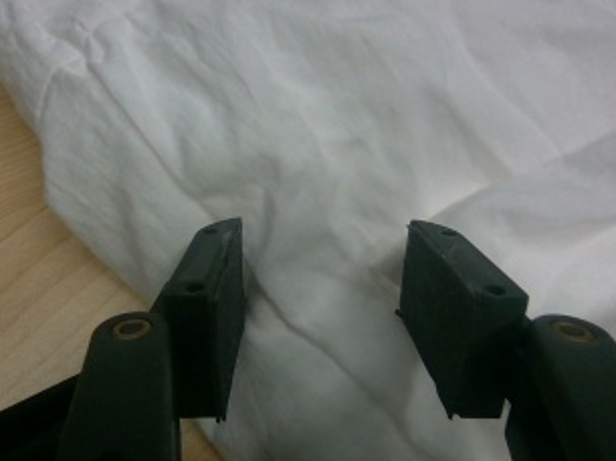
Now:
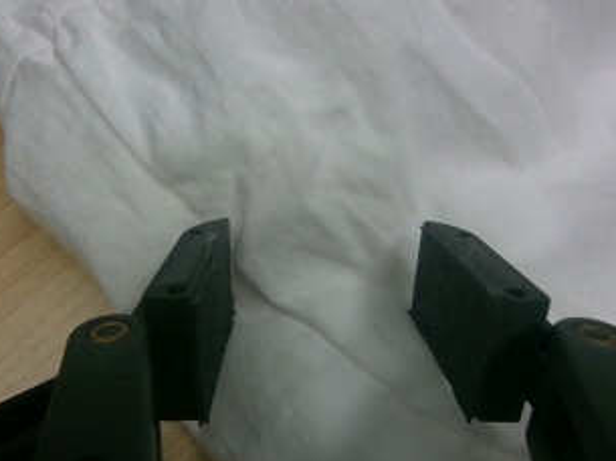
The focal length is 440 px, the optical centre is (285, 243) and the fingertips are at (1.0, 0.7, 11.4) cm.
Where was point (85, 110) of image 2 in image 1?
[119, 122]
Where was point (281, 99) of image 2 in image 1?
[307, 126]
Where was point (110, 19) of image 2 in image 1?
[140, 29]
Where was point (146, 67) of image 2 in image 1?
[178, 80]
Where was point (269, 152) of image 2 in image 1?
[299, 172]
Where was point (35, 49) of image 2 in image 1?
[68, 61]
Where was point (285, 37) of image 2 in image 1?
[315, 66]
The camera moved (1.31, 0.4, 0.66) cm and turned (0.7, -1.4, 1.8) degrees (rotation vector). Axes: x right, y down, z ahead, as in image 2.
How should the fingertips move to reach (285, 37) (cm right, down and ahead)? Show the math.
In image 1: (315, 66)
Lens distortion: small
With the camera's turn undone = (315, 66) rotated by (-0.7, 1.4, -1.8) degrees = (320, 71)
Parallax in x = 320 − 285 = 35 px
Pixels from centre = 320 − 285 = 35 px
Depth = (focal length × move right − pixels from centre × move ahead) / parallax = (440 × 1.31 − 35 × 0.66) / 35 = (576.4 − 23.1) / 35 = 553.3 / 35 = 15.8 cm
Right of the camera = (x − centre x) × depth / focal length = (285 − 285) × 15.8 / 440 = 0.0 cm
Down from the camera = (y − centre y) × depth / focal length = (37 − 243) × 15.8 / 440 = -7.4 cm
Offset = (right, down, depth) − fingertips = (0.0, -7.4, 15.8) − (1.0, 0.7, 11.4) = (-1.0, -8.1, 4.4) cm
Is that point where the fingertips would close? no
